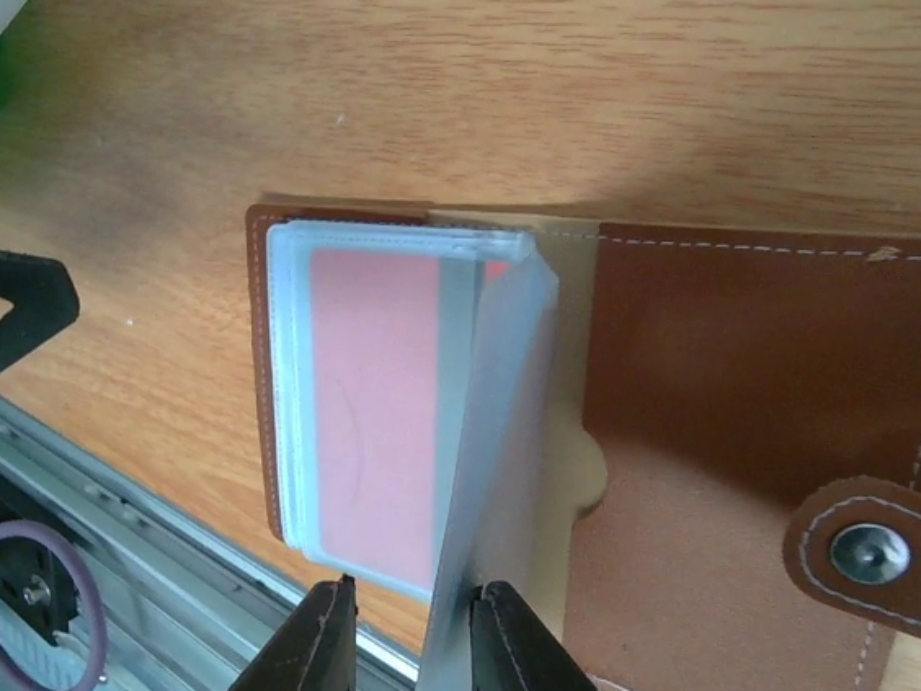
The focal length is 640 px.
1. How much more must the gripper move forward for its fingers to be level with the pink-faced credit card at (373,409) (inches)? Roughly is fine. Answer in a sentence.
Depth-wise, along the approach, the pink-faced credit card at (373,409) lies in front of the fingers by 3 inches.
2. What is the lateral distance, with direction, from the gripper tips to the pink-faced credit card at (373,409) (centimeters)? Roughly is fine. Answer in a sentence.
I need to move sideways to line up with the pink-faced credit card at (373,409), and the move is 1 centimeter left.
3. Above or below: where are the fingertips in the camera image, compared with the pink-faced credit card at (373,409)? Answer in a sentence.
In the camera image, the fingertips are below the pink-faced credit card at (373,409).
